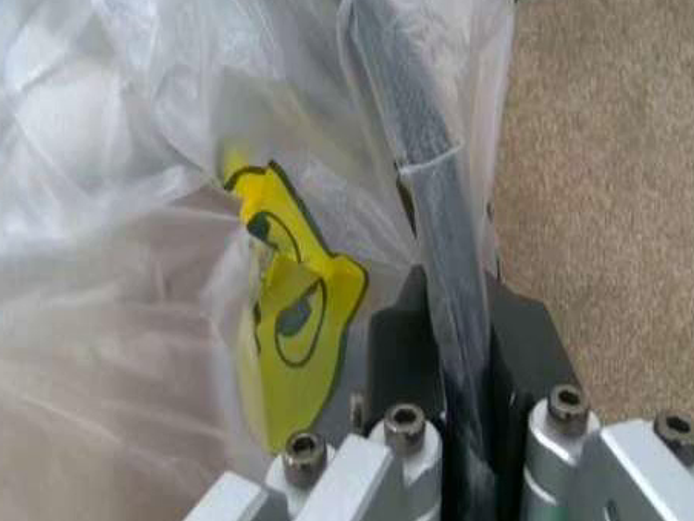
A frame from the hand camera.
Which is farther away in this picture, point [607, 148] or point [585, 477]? point [607, 148]
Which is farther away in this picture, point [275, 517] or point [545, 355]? point [545, 355]
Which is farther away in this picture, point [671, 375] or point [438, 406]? point [671, 375]
